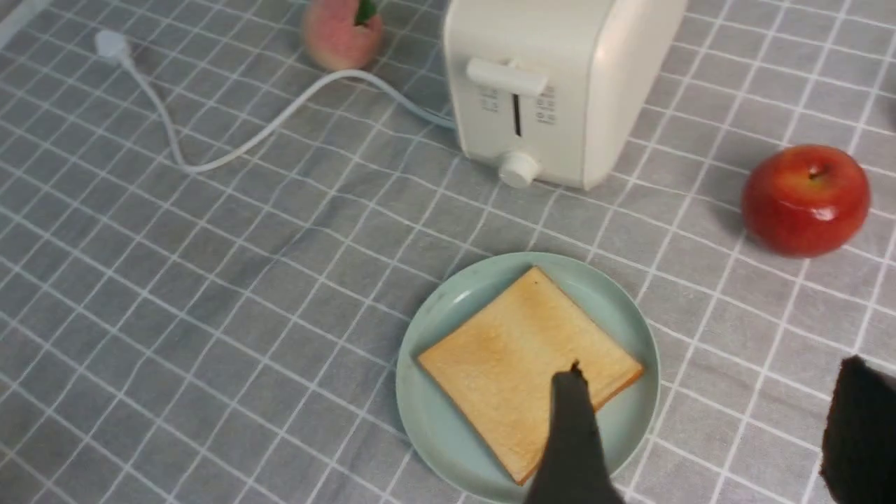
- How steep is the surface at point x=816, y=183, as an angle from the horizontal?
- 7°
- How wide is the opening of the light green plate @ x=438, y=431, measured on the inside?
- 17.4 centimeters
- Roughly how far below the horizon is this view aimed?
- 58°
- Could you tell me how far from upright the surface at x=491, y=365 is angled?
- 83°
